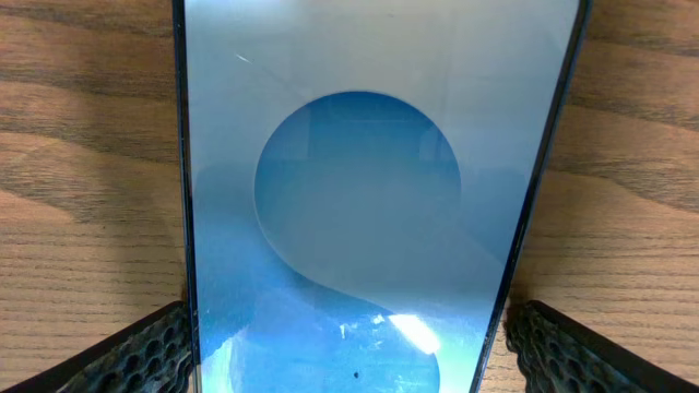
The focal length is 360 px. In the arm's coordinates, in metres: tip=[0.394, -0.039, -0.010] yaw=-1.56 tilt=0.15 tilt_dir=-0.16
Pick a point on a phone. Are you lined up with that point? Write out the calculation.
Phone: at (369, 107)
Going straight down, the gripper lands at: (348, 322)
Offset right in the picture ≈ 0.004 m
Offset up in the picture ≈ 0.057 m
Picture right, in the arm's axes = (cos(yaw), sin(yaw)) = (cos(-1.56), sin(-1.56)) = (0.011, -1.000)
Picture up, in the arm's axes = (-sin(yaw), cos(yaw)) = (1.000, 0.011)
Move = offset right × picture right + offset up × picture up = 0.004 × (0.011, -1.000) + 0.057 × (1.000, 0.011) = (0.057, -0.003) m
New position = tip + move = (0.394, -0.039) + (0.057, -0.003) = (0.451, -0.042) m
Distance to move = √(0.057² + (-0.003)²) = 0.057 m
Lined up (within 0.02 m)? 0.057 ≥ 0.02, so no
